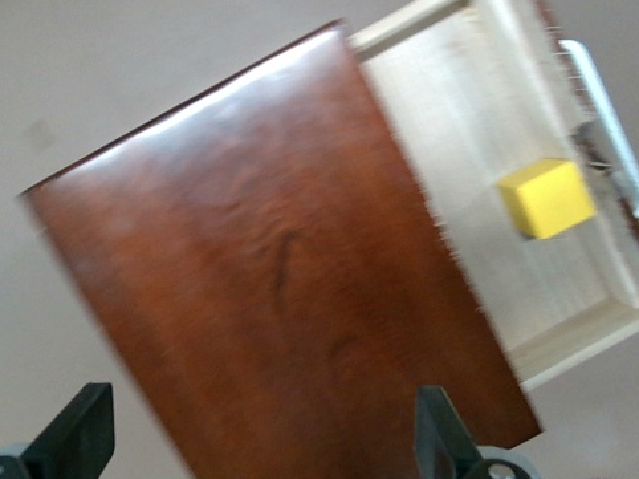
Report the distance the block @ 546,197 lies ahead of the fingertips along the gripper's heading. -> Approx. 24.8 centimetres.
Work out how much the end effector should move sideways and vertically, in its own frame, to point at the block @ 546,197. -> Right: 20.8 centimetres, then up: 4.6 centimetres.
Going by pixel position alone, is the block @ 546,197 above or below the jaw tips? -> Above.
